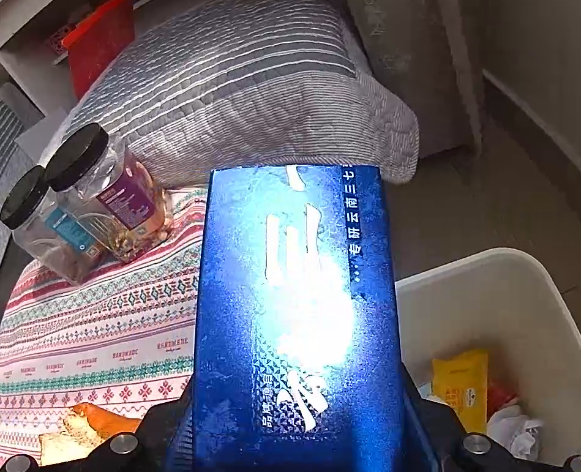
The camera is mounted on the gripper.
> Guess how far the blue box located at (297, 332) is from the lens. A rough figure will do. Don't use digits.
Four inches.
> Please compare the yellow packet located at (460, 381) and point (212, 272) and say which is nearer to the camera.
Point (212, 272).
> Who's closer to the camera, point (539, 121) or point (387, 385)?
Point (387, 385).
> distance camera point (91, 209)
A rough figure will do. Don't use digits.
Sixteen inches.
> I want to know how far point (433, 47) is from the blue box located at (297, 332). A rough figure will do. Don't use digits.
Twenty-three inches.
